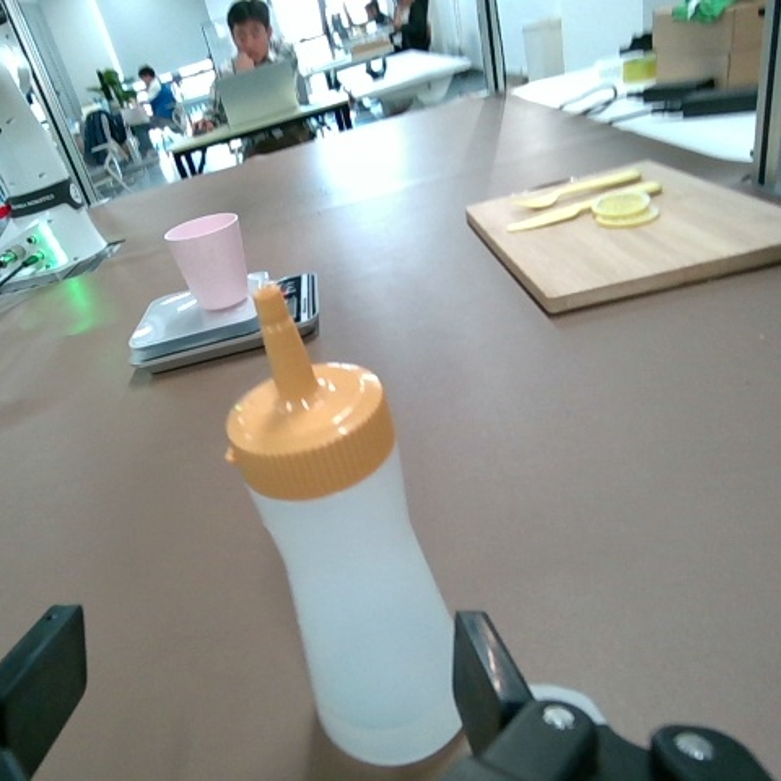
Operator: Estimate the camera's range to the scale seen at column 176, row 334.
(1) 635 millimeters
(2) 370 millimeters
(3) 216 millimeters
(4) 126 millimeters
Robot: 1
Operator: Estimate the camera's range to the bottle.
(1) 104 millimeters
(2) 184 millimeters
Robot: 2
Operator: Estimate the camera's range to the cutting board.
(1) 568 millimeters
(2) 152 millimeters
(3) 1099 millimeters
(4) 293 millimeters
Robot: 1
Operator: Estimate the camera's range to the cup seen at column 205, row 244.
(1) 1463 millimeters
(2) 394 millimeters
(3) 945 millimeters
(4) 611 millimeters
Robot: 4
